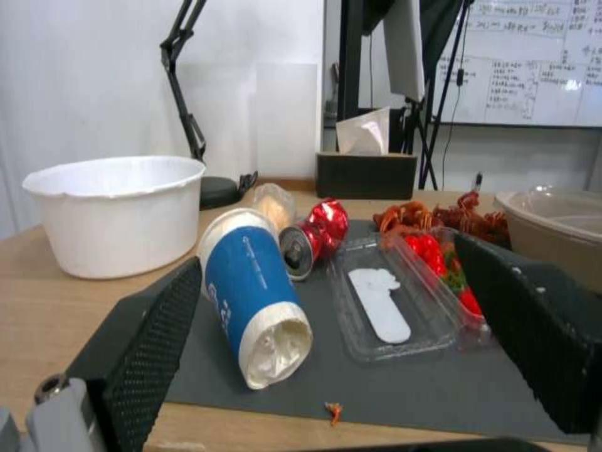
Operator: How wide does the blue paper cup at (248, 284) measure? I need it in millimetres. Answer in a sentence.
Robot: For the blue paper cup at (248, 284), the width is 64 mm.
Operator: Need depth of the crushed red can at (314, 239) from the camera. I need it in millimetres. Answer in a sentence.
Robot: The image puts the crushed red can at (314, 239) at a depth of 378 mm.
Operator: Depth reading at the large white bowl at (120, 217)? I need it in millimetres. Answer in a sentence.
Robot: The distance between the lens and the large white bowl at (120, 217) is 364 mm.
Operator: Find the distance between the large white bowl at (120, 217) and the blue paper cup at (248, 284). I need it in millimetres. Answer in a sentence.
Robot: The Euclidean distance from the large white bowl at (120, 217) to the blue paper cup at (248, 284) measures 211 mm.
